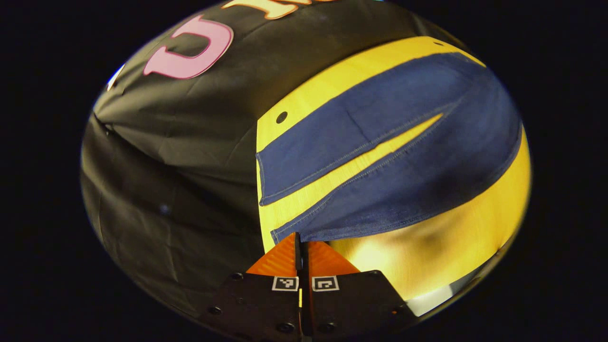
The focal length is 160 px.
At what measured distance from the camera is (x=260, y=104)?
0.54 metres

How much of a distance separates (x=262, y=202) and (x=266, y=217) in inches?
1.91

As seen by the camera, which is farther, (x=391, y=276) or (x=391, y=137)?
(x=391, y=137)

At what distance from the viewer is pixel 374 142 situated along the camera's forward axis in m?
0.26

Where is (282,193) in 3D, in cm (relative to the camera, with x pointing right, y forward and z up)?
(-5.0, 35.9, -5.4)

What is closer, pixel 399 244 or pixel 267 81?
pixel 399 244

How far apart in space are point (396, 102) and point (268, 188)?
0.40 meters

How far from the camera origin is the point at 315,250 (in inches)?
4.19

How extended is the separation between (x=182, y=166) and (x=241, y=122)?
0.43 m

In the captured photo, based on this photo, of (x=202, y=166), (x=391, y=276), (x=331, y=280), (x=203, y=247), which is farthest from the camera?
(x=202, y=166)

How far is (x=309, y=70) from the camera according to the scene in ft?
1.42

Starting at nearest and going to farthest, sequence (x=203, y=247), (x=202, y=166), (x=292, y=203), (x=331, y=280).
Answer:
(x=331, y=280)
(x=292, y=203)
(x=203, y=247)
(x=202, y=166)

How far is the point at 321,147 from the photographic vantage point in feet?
1.10

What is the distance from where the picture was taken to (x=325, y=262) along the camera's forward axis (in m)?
0.09

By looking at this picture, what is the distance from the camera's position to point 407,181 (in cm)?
19.5

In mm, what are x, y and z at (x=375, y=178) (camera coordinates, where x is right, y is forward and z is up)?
(118, 232, -10)

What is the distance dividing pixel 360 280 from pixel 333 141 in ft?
0.99

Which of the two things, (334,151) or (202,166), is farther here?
(202,166)

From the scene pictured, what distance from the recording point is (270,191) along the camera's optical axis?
1.269ft

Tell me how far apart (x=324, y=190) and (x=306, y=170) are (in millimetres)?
72

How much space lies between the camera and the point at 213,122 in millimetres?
527

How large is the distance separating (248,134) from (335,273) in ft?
2.31

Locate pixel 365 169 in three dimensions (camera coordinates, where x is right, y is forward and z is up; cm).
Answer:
(10.8, 25.1, 0.9)
